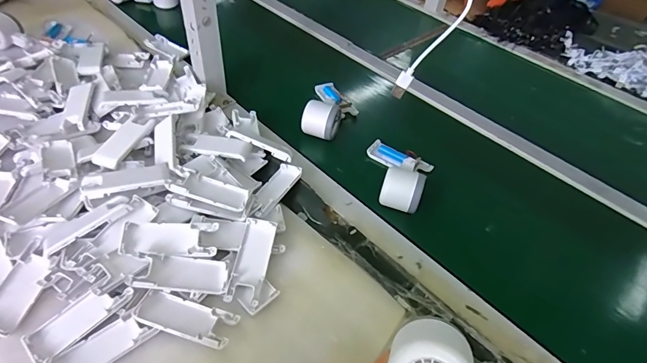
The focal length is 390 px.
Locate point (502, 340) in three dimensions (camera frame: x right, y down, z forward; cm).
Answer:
(20.5, 18.3, 45.0)

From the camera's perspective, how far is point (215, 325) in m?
0.411

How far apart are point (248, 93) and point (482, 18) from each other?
2.172 feet

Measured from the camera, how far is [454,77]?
91.6cm

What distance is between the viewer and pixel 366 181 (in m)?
0.614

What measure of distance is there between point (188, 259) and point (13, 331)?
182 mm

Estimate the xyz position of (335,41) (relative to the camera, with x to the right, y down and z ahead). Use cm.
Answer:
(2.9, -32.5, 90.9)

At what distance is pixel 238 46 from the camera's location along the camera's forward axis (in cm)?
80.3

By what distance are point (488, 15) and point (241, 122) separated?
762 millimetres

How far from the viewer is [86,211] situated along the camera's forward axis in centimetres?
48.0

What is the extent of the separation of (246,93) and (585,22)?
0.965m

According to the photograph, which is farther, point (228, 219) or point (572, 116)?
point (572, 116)

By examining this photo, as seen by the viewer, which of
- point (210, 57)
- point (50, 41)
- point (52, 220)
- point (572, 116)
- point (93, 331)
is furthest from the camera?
point (572, 116)

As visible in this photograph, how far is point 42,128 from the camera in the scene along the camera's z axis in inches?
23.49

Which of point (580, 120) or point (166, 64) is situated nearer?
point (166, 64)

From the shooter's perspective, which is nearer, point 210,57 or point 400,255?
point 400,255

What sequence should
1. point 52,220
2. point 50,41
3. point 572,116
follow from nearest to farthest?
point 52,220
point 50,41
point 572,116

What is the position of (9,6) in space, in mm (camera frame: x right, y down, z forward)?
(-711, -395, 883)

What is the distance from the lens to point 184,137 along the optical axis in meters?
0.591

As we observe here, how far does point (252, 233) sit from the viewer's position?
0.483m

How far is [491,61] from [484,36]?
0.124 metres

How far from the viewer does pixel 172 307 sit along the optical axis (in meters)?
0.422

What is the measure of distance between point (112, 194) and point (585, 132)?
876mm
